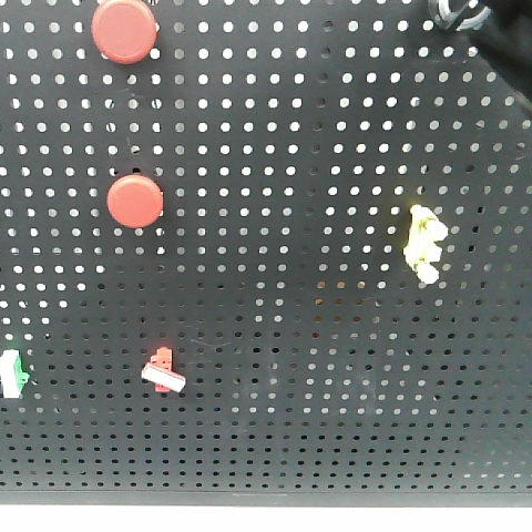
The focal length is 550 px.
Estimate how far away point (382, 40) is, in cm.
35.3
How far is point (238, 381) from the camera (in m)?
0.473
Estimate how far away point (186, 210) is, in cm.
40.3
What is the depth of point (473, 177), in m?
0.394
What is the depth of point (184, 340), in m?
0.456
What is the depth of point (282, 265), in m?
0.422
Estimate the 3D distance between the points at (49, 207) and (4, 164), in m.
0.043
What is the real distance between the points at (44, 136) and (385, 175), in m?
0.243
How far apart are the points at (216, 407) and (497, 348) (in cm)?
24.1
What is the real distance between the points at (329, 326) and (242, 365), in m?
0.080
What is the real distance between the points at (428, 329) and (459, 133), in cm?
16.2
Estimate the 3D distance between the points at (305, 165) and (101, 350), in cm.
22.2
